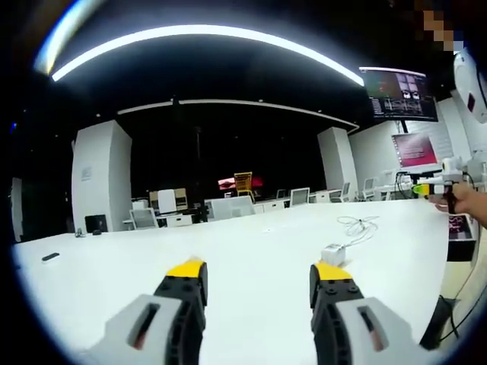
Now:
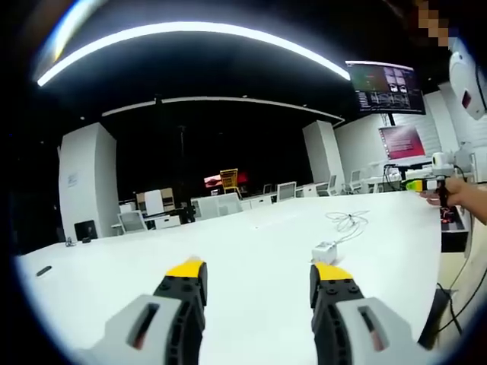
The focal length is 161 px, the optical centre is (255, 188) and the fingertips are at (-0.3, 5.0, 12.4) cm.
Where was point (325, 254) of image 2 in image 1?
[333, 255]
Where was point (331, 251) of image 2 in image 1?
[339, 252]
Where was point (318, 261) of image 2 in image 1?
[326, 261]
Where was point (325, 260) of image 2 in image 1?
[333, 262]
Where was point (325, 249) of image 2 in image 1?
[334, 250]
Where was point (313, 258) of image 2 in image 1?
[322, 259]
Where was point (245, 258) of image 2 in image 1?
[253, 257]
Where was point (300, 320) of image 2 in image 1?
[301, 321]
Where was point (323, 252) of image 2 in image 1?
[331, 254]
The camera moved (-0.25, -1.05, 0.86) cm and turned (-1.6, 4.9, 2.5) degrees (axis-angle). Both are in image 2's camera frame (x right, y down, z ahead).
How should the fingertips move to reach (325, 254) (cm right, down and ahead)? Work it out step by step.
In image 1: (333, 255)
Lens distortion: too large to triangulate
Depth ~ 23.8 cm
Right of the camera ~ 11.9 cm
Down from the camera ~ 11.3 cm
Offset = (right, down, depth) - fingertips = (11.9, 11.3, 23.8) - (-0.3, 5.0, 12.4) = (12.2, 6.3, 11.4) cm
Between the fingers? no
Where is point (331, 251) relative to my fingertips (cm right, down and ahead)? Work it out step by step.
In image 1: (339, 252)
Lens distortion: too large to triangulate
Depth ~ 24.2 cm
Right of the camera ~ 13.2 cm
Down from the camera ~ 11.0 cm
Offset = (right, down, depth) - fingertips = (13.2, 11.0, 24.2) - (-0.3, 5.0, 12.4) = (13.5, 6.0, 11.8) cm
Between the fingers? no
